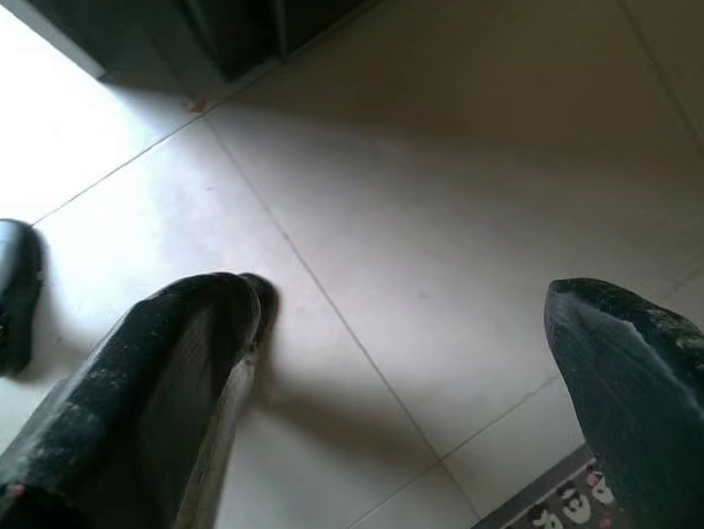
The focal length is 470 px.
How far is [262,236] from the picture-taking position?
618 mm

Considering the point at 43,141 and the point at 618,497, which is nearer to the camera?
the point at 618,497

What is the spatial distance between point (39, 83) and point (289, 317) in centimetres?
42.5

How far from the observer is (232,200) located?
610 mm

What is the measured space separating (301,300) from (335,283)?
0.167 feet

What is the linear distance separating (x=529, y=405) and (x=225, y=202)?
0.53m

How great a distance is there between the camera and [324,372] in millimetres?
639

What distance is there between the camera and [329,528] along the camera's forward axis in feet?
2.19

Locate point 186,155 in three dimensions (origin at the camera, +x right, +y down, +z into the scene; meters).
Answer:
(-0.215, -0.140, 0.597)

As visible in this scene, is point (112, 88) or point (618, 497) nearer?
point (618, 497)

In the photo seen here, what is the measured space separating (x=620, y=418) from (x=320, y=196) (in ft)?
1.85

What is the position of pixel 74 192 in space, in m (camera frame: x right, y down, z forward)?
(-0.354, -0.092, 0.587)

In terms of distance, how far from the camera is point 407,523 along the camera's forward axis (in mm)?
685

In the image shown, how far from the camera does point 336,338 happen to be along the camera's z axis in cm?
63.6

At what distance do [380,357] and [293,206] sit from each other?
0.780ft

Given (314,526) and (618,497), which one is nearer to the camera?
(618,497)

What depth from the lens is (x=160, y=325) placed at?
6.6 cm

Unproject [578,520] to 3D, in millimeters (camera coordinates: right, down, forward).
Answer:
(317, 358, 657)

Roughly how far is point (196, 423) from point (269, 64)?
598mm

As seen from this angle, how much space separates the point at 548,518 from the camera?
65.9 cm

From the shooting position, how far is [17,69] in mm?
563
